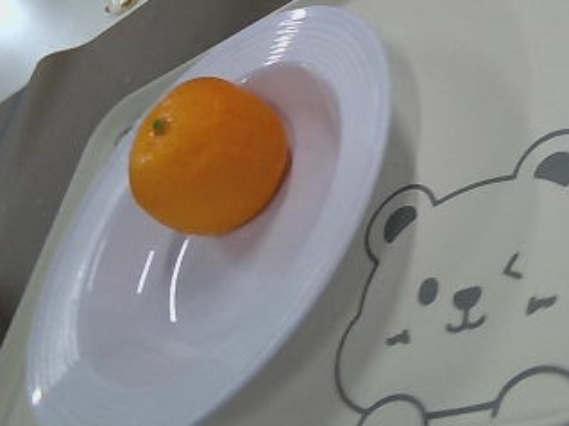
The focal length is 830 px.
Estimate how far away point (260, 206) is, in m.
0.392
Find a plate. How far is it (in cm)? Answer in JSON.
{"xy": [158, 319], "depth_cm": 40.2}
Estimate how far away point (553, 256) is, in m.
0.272
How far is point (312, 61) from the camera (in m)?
0.407
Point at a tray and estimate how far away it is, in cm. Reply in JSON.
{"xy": [509, 233], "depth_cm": 29.0}
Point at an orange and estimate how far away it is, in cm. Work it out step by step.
Location: (210, 147)
Endpoints: (173, 228), (244, 87)
Span in the image = √((244 - 173)² + (228 - 87)²) = 158 px
Real span ≈ 7.3 cm
Depth = focal length · real span / span in the image = 830 · 7.3 / 158 = 38.3 cm
